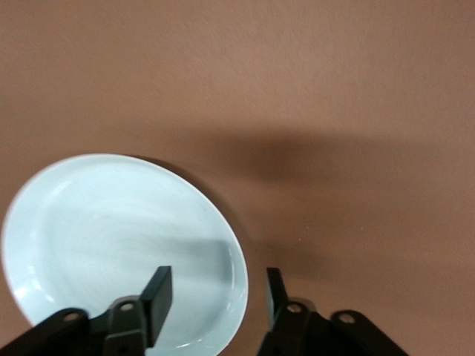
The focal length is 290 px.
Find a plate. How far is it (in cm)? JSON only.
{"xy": [93, 224], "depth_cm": 21.3}
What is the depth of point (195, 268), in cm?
21.1
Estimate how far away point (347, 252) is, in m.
0.196
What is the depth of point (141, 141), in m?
0.193
